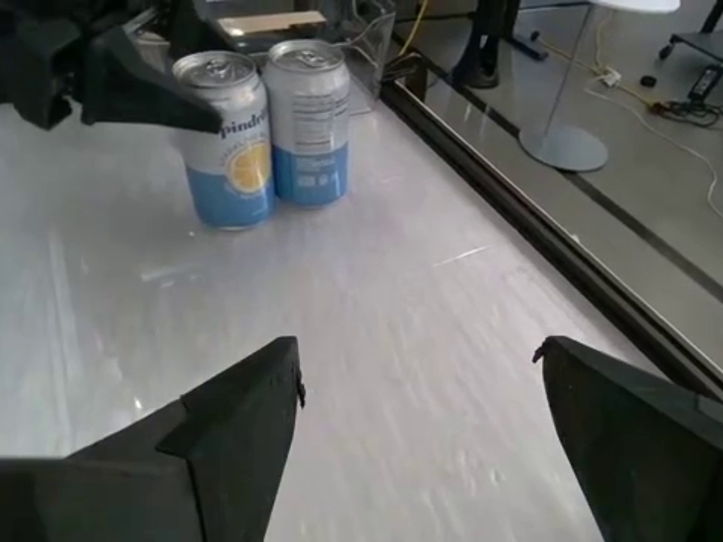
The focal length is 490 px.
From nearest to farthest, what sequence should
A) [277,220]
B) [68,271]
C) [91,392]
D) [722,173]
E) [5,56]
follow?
[5,56] < [91,392] < [68,271] < [277,220] < [722,173]

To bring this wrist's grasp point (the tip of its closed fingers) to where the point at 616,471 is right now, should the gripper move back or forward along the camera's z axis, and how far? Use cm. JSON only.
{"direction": "back", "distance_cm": 3.2}

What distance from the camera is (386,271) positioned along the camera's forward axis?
380mm

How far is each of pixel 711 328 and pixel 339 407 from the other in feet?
5.603

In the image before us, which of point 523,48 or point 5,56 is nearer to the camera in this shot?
point 5,56

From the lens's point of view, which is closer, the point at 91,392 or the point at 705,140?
the point at 91,392

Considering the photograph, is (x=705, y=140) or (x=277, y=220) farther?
(x=705, y=140)

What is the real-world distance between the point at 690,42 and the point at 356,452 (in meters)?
3.957

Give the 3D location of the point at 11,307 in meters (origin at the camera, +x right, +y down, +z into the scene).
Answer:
(-0.235, 0.025, 0.336)

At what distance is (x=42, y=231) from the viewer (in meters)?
0.390

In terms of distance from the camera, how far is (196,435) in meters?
0.064

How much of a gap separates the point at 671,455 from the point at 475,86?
9.610 feet

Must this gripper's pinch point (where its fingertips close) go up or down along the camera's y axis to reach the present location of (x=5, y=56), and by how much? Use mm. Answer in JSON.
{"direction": "up", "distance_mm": 128}

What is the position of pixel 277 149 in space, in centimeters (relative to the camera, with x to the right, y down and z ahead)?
(-6.4, -9.4, 38.4)

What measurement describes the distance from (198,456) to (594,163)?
2470 millimetres

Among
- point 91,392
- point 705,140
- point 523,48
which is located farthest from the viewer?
point 523,48

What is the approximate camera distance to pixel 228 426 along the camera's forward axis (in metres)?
0.069

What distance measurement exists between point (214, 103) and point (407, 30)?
312.3cm

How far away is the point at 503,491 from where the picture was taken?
264 mm

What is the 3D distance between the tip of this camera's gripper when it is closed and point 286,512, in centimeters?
18.5

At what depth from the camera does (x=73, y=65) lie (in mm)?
277

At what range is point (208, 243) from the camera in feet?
1.284

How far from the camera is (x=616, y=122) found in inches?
100.00

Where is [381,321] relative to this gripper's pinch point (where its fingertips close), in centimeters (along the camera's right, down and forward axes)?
(0.0, 1.6, 23.6)

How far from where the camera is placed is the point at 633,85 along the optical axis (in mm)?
2904

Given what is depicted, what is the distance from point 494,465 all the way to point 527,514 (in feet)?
0.096

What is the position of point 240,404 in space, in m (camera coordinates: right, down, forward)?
(-0.018, 0.020, 0.074)
